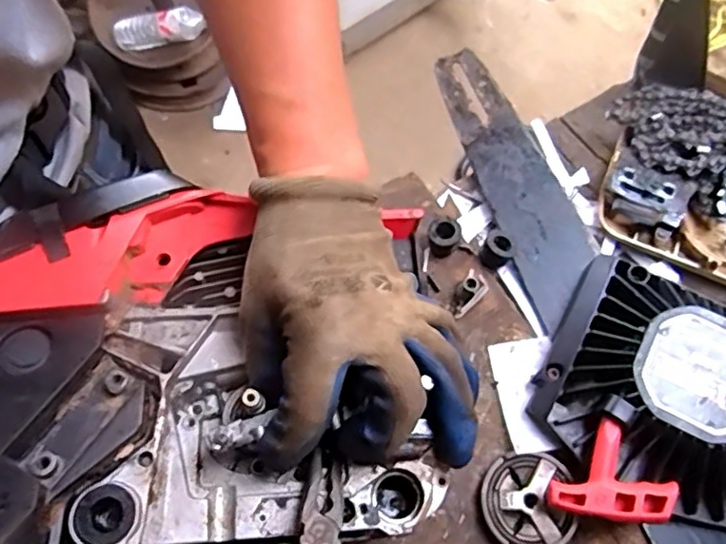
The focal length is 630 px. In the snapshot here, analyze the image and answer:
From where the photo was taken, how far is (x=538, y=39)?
1656 mm

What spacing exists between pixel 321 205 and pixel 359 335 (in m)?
0.068

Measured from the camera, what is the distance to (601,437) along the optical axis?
39.5cm

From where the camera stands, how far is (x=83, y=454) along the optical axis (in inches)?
11.72

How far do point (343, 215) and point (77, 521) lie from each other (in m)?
0.185

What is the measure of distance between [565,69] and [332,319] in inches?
60.77

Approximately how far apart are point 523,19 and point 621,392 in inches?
59.99

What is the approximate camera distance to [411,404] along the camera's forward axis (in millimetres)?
282

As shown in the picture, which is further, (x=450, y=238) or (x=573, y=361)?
(x=450, y=238)

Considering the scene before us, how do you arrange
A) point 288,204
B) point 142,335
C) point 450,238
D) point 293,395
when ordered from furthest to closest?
point 450,238 > point 142,335 > point 288,204 > point 293,395

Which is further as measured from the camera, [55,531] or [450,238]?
[450,238]

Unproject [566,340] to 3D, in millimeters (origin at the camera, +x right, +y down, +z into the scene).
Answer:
(144, 48, 438)

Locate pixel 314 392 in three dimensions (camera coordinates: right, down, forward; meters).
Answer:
(-0.021, 0.053, 0.278)

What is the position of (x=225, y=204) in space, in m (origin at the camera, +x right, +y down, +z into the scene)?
(-0.079, -0.039, 0.366)

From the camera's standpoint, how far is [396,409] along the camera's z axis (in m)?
0.282

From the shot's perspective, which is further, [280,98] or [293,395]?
[280,98]

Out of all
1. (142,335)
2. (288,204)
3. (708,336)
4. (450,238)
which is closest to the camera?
(288,204)

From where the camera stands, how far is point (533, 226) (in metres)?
0.497

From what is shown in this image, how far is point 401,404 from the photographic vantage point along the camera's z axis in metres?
0.281

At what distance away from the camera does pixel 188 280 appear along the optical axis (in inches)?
14.23

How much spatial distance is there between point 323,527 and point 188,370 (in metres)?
0.109

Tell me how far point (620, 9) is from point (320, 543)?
2.019 metres

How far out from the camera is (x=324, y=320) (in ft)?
0.917
